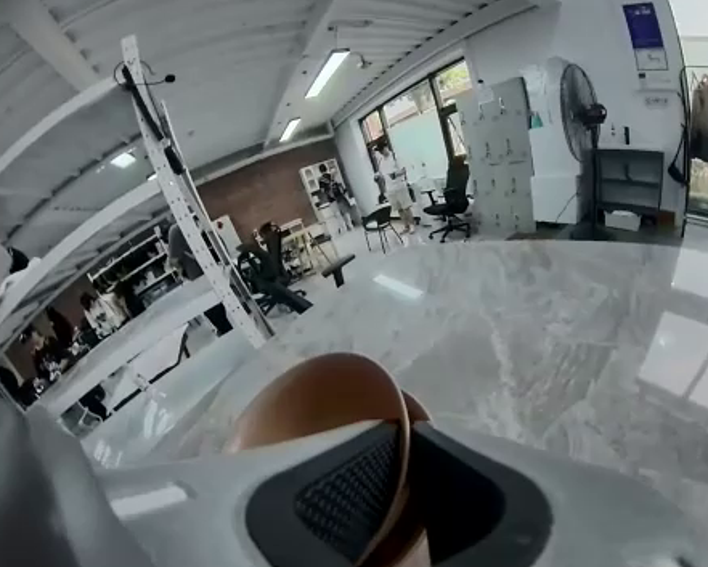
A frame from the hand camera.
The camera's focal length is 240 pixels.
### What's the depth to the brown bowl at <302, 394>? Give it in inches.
5.4 inches

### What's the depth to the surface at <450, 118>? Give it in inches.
138.9 inches

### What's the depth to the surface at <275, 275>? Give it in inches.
39.9 inches

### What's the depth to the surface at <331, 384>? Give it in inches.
5.3 inches

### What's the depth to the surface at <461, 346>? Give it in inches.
8.5 inches

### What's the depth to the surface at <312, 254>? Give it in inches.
174.9 inches

